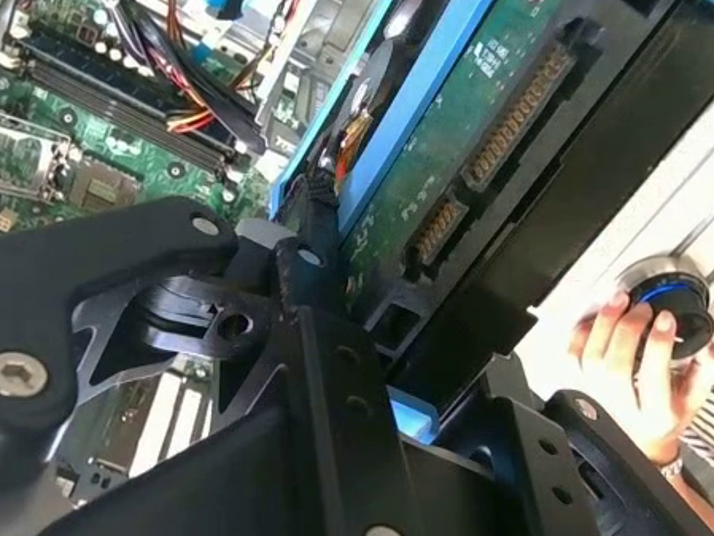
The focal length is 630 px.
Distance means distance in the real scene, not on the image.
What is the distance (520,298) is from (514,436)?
0.03m

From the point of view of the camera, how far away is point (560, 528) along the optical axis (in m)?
0.08

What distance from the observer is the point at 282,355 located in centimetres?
9.7

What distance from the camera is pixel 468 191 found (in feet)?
0.35

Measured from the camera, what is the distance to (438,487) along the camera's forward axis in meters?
0.09

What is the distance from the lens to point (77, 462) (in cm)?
39.5

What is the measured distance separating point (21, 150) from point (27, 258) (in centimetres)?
38.0

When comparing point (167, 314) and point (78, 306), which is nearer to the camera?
point (78, 306)

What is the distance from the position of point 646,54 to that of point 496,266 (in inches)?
1.52

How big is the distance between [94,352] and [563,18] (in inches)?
3.34

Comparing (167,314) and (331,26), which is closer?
(167,314)

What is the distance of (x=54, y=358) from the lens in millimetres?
69

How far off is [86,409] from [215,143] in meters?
0.21

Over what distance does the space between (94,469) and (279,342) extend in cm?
35.6

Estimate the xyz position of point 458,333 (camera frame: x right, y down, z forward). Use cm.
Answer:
(1.8, 1.2, 11.5)

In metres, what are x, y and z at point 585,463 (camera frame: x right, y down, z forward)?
(0.040, 0.034, 0.111)

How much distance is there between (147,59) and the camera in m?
0.33

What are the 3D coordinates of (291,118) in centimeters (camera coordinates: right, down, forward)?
(-3.9, -8.9, 37.7)

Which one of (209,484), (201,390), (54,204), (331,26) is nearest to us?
(209,484)

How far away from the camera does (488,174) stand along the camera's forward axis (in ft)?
0.34

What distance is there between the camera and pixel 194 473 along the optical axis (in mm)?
68

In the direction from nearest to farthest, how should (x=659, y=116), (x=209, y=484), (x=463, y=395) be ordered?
(x=209, y=484) → (x=659, y=116) → (x=463, y=395)

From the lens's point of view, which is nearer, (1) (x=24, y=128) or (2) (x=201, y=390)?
(1) (x=24, y=128)
